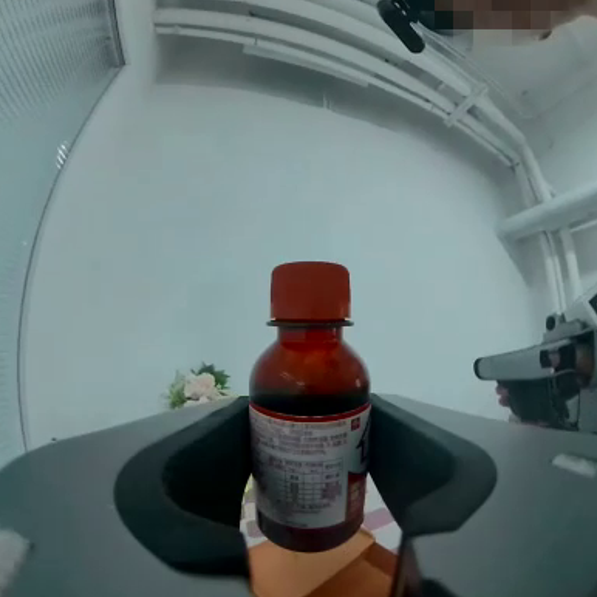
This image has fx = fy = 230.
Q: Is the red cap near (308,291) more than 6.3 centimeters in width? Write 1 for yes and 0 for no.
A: 0
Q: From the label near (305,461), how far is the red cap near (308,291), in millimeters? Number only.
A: 70
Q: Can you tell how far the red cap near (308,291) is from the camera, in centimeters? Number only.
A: 9.6
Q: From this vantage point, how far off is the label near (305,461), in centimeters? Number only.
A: 7.9
